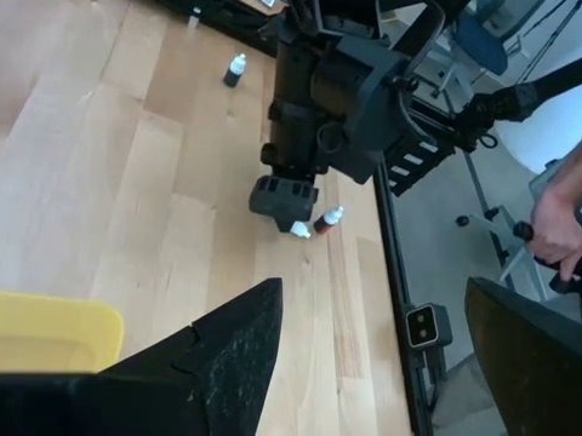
- Relative to the yellow tray seen at <15, 332>, is the small bottle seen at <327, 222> farther from or closer to the camera?
- farther
- Say right or left: which way should the yellow tray seen at <15, 332> move to be centred horizontally in this photo?
- right
- To reach the yellow tray seen at <15, 332>, does the small bottle need to go left or right, judging by the image?
- left
- Answer down or up: on screen, which way is the small bottle from the yellow tray seen at <15, 332>?
- up
